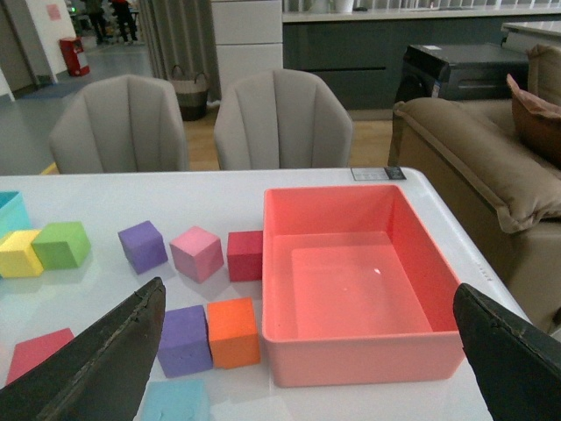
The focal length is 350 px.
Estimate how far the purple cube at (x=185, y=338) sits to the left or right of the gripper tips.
12.4 centimetres left.
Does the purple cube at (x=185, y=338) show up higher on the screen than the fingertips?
No.
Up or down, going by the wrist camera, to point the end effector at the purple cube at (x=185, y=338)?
Down.
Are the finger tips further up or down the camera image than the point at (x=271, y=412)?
Up.
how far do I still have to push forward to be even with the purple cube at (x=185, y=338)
21.2 centimetres.
